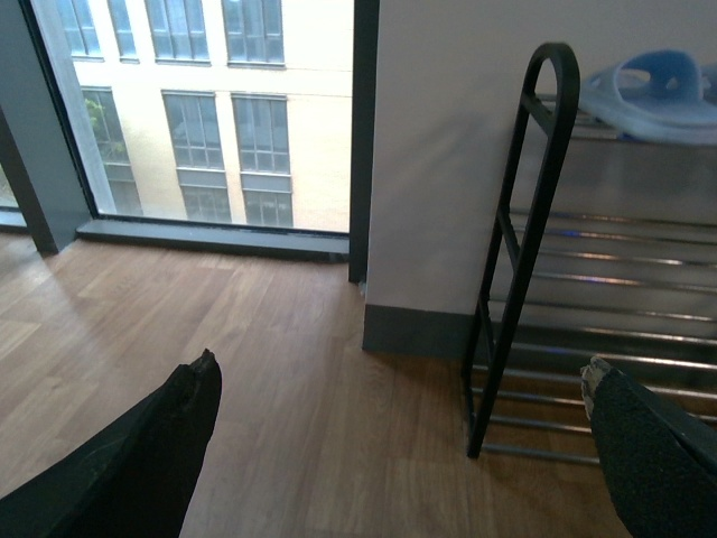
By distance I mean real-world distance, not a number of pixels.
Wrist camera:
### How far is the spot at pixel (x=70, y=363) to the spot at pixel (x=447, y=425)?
72.0 cm

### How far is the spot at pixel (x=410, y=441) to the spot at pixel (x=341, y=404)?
13.5 cm

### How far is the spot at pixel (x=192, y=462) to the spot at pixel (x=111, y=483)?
2.5 cm

